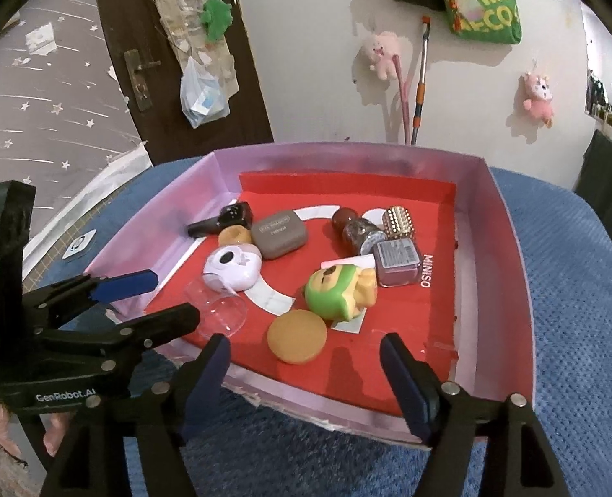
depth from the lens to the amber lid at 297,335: 15.3 cm
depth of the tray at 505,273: 11.9 cm
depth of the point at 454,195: 22.2 cm
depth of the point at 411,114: 102.9 cm
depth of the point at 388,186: 25.0 cm
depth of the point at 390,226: 20.2 cm
